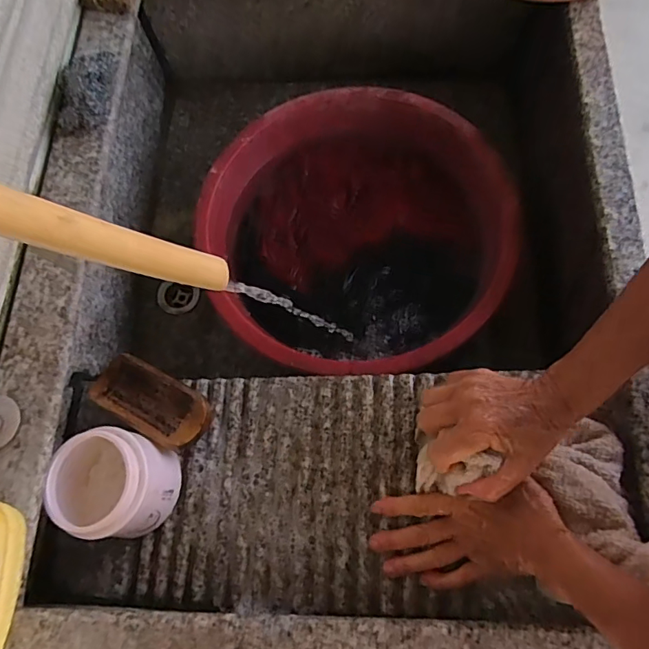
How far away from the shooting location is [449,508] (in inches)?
16.02

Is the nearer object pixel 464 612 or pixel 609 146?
pixel 464 612

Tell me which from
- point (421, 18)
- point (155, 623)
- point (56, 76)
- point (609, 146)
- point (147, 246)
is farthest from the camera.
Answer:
point (421, 18)

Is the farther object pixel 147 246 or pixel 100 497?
pixel 100 497

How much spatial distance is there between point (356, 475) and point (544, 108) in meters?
0.620

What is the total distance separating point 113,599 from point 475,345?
0.491 metres

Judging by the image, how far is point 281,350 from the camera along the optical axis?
0.532 m

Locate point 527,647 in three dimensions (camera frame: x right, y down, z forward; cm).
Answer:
(14.9, 23.7, 35.0)

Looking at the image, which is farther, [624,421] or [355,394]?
[355,394]

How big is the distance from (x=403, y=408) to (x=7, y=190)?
1.186 feet

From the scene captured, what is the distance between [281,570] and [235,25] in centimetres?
71.8

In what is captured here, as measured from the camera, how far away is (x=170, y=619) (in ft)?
1.234

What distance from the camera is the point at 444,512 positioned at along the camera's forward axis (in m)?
0.410

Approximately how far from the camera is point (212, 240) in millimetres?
610

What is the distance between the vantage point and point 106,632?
1.245 ft

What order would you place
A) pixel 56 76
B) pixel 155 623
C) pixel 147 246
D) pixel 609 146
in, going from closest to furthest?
pixel 147 246 < pixel 155 623 < pixel 609 146 < pixel 56 76

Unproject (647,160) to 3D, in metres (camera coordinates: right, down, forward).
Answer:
(0.875, -0.443, 1.325)

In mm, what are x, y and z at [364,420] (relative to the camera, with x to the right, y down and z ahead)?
(39, 94, 478)

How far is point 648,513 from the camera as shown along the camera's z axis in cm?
37.6

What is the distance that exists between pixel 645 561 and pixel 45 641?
449 millimetres

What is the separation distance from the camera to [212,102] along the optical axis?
0.790 metres

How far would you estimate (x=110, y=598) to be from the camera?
473 millimetres

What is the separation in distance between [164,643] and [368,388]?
269mm
